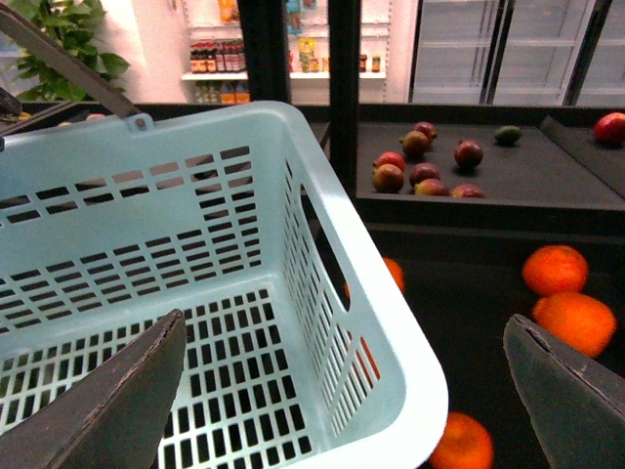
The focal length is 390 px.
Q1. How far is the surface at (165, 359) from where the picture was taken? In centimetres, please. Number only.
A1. 8.7

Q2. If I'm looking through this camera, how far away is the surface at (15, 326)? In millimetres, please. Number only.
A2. 377

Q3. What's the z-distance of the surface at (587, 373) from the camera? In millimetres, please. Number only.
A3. 76

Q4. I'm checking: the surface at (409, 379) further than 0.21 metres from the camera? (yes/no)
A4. no

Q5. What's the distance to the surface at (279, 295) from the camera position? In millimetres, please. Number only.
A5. 414

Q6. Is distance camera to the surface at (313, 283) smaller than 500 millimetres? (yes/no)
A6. yes

